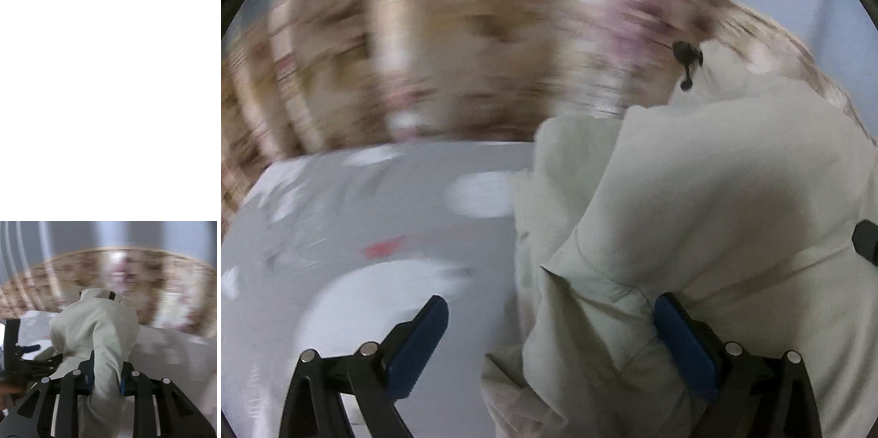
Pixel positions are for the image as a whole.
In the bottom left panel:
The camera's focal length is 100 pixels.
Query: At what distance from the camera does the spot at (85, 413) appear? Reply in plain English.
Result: 0.061 m or so.
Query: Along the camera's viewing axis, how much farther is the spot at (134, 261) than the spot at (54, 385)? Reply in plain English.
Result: Depth difference is 0.190 m.
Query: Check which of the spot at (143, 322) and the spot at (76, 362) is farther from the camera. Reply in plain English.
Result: the spot at (143, 322)
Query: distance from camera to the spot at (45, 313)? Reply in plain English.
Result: I'd estimate 0.440 m.
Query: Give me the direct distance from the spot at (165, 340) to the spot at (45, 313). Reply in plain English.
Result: Around 0.524 m, point to point.
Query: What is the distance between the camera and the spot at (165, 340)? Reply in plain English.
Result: Its depth is about 0.283 m.
